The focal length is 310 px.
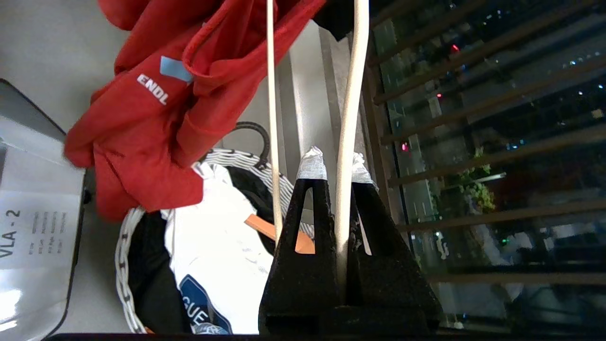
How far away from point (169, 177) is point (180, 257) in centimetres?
11.8

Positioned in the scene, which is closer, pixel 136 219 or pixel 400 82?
pixel 136 219

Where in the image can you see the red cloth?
(156, 119)

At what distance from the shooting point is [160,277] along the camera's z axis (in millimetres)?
432

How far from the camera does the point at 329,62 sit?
0.93m

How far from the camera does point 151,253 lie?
0.45 metres

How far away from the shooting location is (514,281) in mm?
625

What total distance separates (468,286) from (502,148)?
1.053ft

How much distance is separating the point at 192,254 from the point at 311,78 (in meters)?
0.75

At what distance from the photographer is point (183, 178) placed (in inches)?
18.00

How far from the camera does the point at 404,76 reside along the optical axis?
85.6 cm

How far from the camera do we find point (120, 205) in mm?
430

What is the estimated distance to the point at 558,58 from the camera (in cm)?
60.9

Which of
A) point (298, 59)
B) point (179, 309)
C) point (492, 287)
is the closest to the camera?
point (179, 309)

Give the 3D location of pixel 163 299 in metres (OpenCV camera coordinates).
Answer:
(-0.194, 0.172, 0.417)

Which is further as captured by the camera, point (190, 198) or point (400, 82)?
point (400, 82)

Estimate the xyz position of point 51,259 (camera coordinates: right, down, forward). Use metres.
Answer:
(-0.339, 0.115, 0.406)

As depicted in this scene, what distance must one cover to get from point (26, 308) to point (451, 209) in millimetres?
790
